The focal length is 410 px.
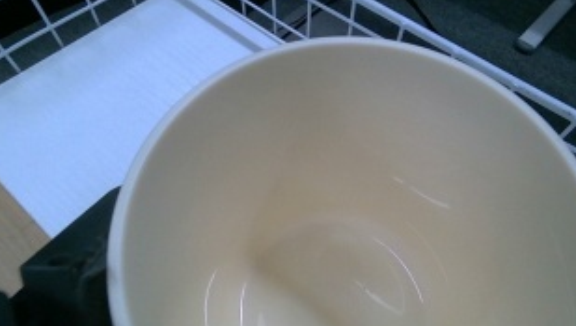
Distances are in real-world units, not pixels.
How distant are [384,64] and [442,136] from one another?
0.02m

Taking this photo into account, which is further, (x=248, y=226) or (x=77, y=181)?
(x=77, y=181)

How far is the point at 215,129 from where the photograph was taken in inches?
3.45

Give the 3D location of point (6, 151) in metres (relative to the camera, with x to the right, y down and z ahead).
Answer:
(-0.128, -0.005, 0.189)

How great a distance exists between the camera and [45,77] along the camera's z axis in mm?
213

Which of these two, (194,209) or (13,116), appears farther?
(13,116)

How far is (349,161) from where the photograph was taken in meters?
0.11

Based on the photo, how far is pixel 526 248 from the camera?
0.08 meters

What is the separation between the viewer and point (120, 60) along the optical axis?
219 millimetres

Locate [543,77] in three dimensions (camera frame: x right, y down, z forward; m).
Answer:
(0.874, -0.293, 1.341)

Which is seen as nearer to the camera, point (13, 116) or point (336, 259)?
point (336, 259)

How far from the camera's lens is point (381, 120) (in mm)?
99

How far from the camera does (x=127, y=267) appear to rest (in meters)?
0.07

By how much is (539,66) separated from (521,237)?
5.142 feet

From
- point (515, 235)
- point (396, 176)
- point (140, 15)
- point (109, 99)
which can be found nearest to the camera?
point (515, 235)

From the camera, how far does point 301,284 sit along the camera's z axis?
12.1 centimetres

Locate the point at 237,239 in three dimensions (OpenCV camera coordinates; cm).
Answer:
(-1.4, 2.1, 11.2)

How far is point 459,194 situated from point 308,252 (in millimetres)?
50

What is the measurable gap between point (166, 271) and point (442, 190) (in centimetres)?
6.8

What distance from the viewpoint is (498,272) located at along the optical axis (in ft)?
0.30

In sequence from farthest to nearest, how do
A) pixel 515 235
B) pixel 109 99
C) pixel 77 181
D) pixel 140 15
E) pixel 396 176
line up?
pixel 140 15, pixel 109 99, pixel 77 181, pixel 396 176, pixel 515 235

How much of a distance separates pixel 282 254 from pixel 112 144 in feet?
0.36

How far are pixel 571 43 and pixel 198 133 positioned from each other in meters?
1.76
